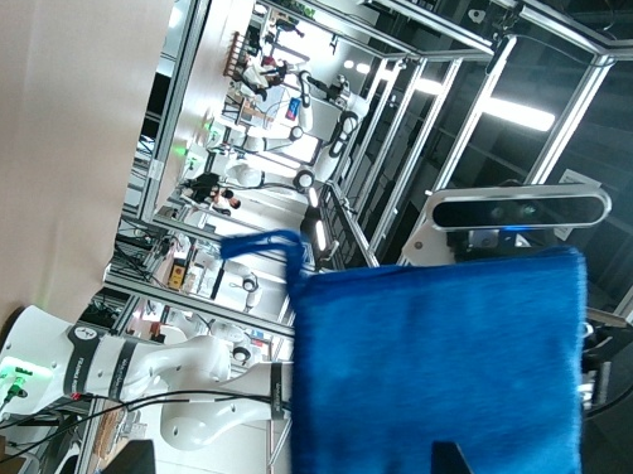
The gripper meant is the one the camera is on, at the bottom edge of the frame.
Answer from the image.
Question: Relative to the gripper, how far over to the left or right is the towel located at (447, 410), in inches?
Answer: Approximately 2 in to the right.

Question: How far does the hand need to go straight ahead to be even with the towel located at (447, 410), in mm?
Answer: 25 mm ahead.

